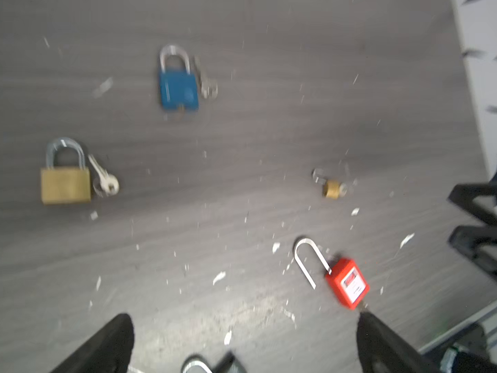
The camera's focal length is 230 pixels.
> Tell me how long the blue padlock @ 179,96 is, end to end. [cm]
7.1 cm
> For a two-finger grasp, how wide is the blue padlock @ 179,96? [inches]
1.5 in
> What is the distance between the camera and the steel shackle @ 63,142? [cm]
20.8 cm
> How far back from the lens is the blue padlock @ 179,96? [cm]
23.9 cm
